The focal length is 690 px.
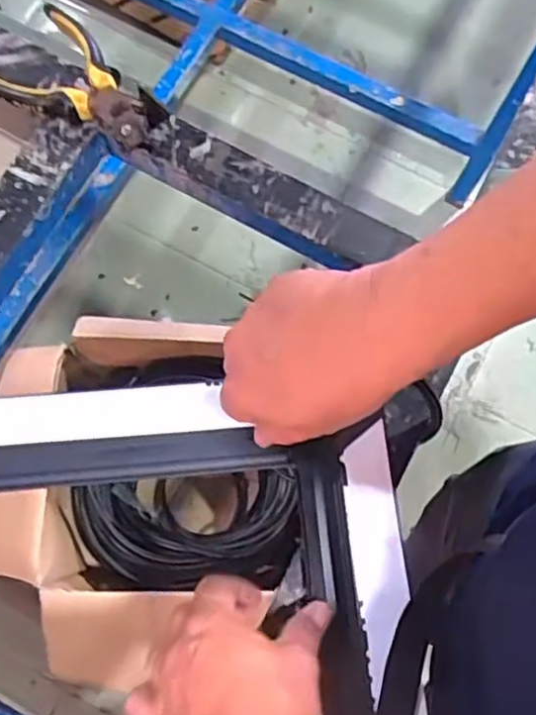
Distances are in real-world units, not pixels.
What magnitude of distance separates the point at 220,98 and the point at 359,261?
1.14 metres

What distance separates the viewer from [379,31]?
66.90 inches

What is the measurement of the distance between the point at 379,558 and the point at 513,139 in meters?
0.36

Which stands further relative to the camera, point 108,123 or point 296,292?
point 108,123

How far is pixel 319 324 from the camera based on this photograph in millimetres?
347

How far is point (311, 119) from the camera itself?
5.082 ft

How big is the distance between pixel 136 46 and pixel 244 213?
1.19m

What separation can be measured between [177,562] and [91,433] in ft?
2.31

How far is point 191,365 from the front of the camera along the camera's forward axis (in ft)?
4.09

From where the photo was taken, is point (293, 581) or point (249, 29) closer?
point (293, 581)

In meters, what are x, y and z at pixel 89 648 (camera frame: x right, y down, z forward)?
(-0.272, 0.443, 1.035)

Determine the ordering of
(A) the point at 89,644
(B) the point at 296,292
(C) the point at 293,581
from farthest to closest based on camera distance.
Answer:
(A) the point at 89,644, (C) the point at 293,581, (B) the point at 296,292

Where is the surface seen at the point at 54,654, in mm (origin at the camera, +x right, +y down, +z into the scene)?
(-328, 455, 1041)

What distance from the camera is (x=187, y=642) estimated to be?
0.39m

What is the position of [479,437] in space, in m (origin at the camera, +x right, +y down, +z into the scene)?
(0.403, 0.153, 1.328)

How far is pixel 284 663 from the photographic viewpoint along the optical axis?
373 millimetres

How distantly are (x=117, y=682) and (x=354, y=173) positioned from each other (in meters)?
1.08

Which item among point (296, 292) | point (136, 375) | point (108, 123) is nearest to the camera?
point (296, 292)

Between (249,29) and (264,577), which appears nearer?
(264,577)

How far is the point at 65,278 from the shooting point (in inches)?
54.92

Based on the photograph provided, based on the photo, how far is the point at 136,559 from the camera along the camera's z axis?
1.09 metres

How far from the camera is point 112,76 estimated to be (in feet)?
1.80

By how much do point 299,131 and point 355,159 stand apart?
14.7 centimetres
